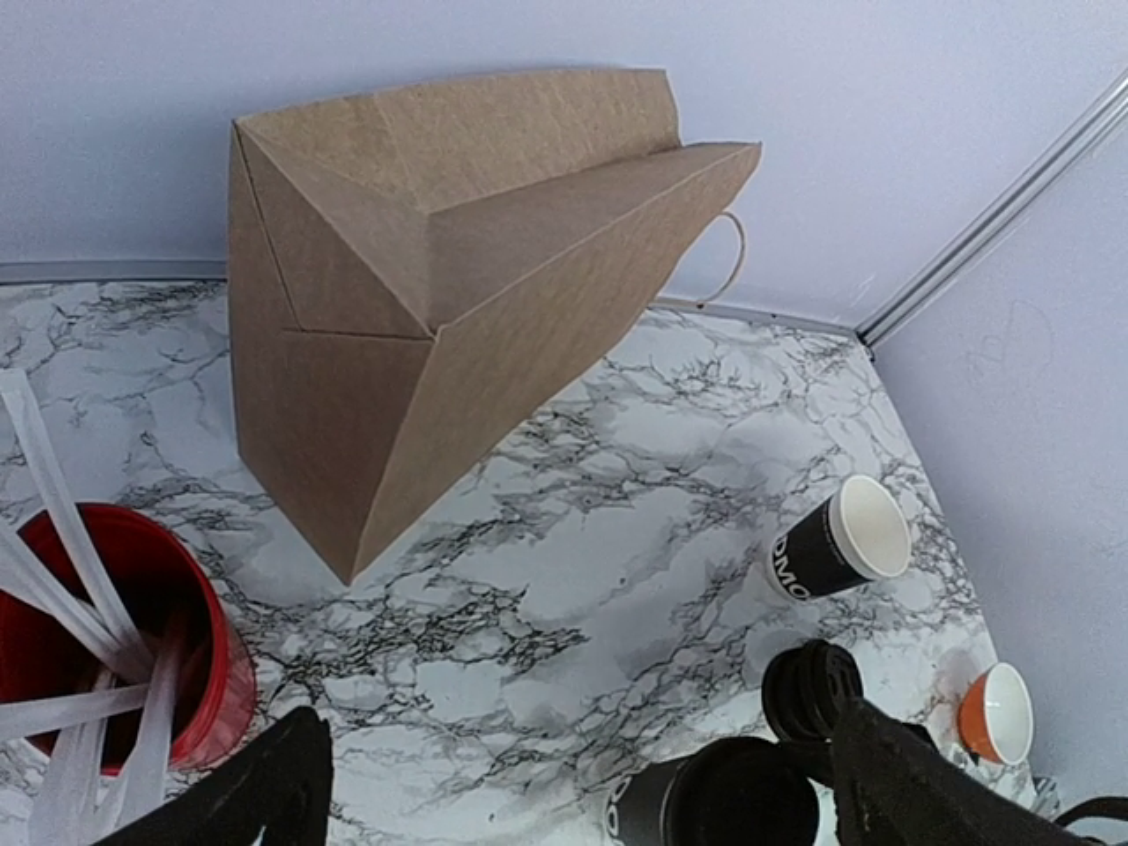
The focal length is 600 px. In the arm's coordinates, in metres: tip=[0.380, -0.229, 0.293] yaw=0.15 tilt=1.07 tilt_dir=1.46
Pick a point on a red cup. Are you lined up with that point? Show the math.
Red cup: at (159, 580)
Going straight down, the gripper lands at: (384, 760)
Error right in the picture ≈ -0.136 m
Error up in the picture ≈ 0.067 m
Picture right, in the arm's axes = (cos(yaw), sin(yaw)) = (cos(0.15), sin(0.15)) = (0.989, 0.149)
Picture up, in the arm's axes = (-sin(yaw), cos(yaw)) = (-0.149, 0.989)
Move = error right × picture right + error up × picture up = -0.136 × (0.989, 0.149) + 0.067 × (-0.149, 0.989) = (-0.144, 0.046) m
Goal = tip + move = (0.380, -0.229) + (-0.144, 0.046) = (0.236, -0.183) m
Length of the move = √((-0.144)² + 0.046²) = 0.151 m
Lined up (within 0.02 m)? 0.151 ≥ 0.02, so no
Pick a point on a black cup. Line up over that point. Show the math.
Black cup: at (734, 794)
Going straight down, the gripper lands at: (384, 760)
Error right in the picture ≈ 0.145 m
Error up in the picture ≈ -0.019 m
Picture right, in the arm's axes = (cos(yaw), sin(yaw)) = (cos(0.15), sin(0.15)) = (0.989, 0.149)
Picture up, in the arm's axes = (-sin(yaw), cos(yaw)) = (-0.149, 0.989)
Move = error right × picture right + error up × picture up = 0.145 × (0.989, 0.149) + (-0.019) × (-0.149, 0.989) = (0.146, 0.003) m
Goal = tip + move = (0.380, -0.229) + (0.146, 0.003) = (0.526, -0.226) m
Length of the move = √(0.146² + 0.003²) = 0.146 m
Lined up to begin with (within 0.02 m)? 0.146 ≥ 0.02, so no
